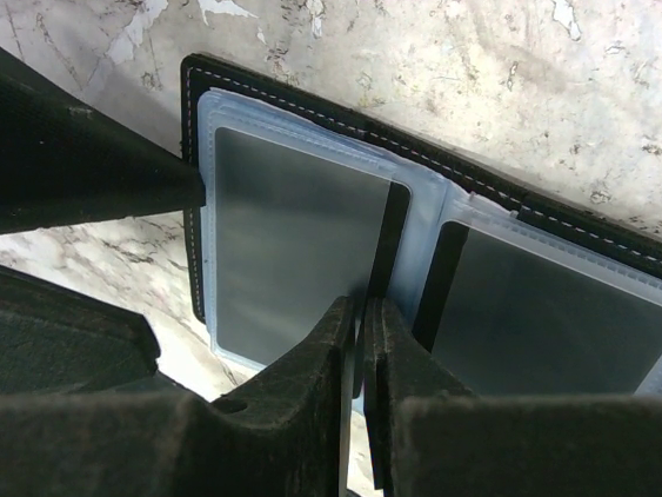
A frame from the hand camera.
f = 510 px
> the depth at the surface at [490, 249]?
0.115 meters.
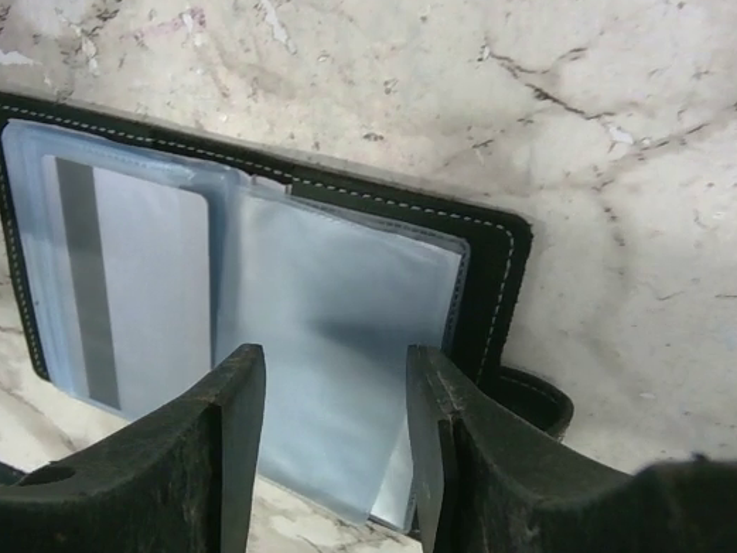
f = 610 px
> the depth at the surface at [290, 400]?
0.177 meters.
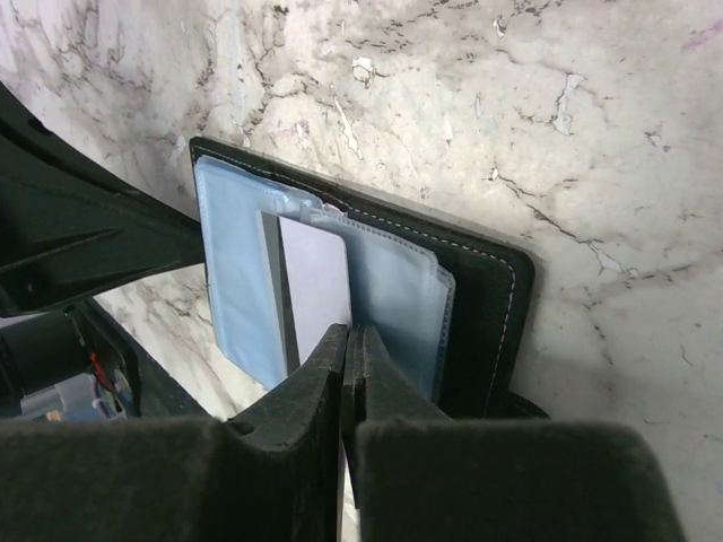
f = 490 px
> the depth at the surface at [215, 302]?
0.221 meters.
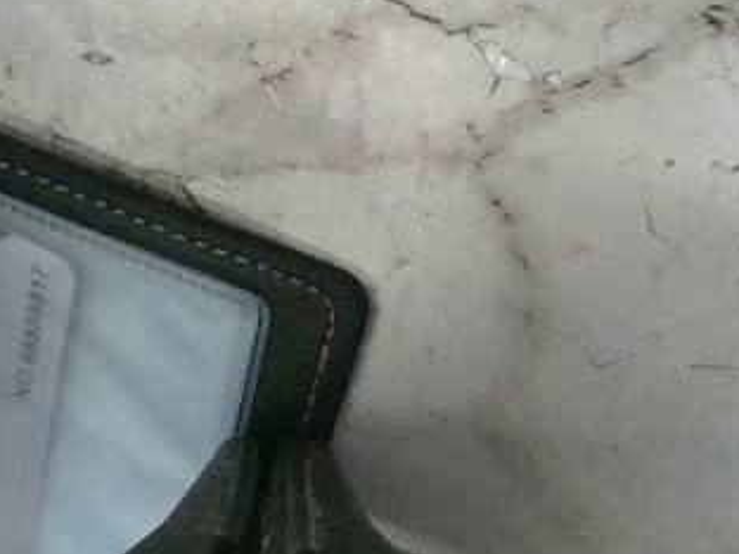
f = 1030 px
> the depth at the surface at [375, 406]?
0.141 meters.
